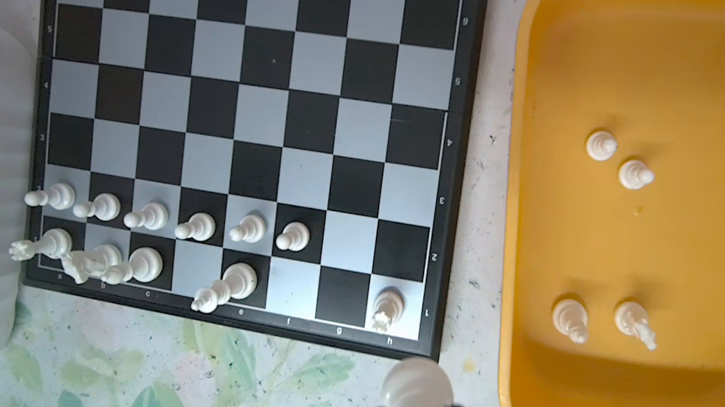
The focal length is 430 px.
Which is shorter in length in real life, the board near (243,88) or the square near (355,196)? the square
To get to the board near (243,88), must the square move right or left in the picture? left
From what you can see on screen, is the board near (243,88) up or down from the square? up
